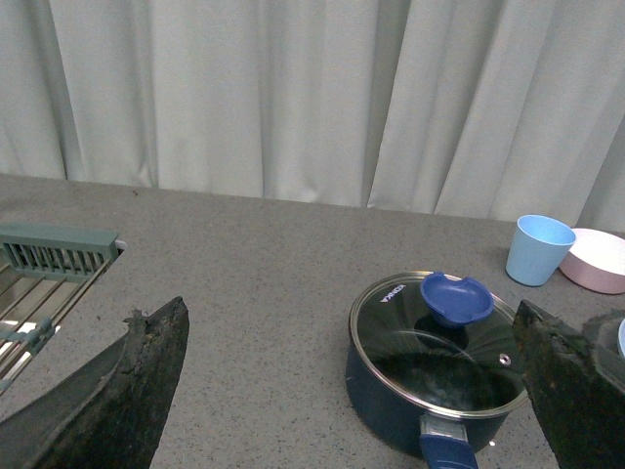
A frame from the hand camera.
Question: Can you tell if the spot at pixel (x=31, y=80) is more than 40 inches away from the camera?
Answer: No

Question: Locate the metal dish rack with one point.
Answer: (x=44, y=283)

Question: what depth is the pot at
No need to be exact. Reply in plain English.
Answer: It's 12 inches away.

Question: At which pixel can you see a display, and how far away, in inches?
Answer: I can't answer that: there isn't a display in the photo.

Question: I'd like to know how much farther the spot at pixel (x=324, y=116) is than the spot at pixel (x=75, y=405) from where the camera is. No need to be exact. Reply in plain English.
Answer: Depth difference is 23 inches.

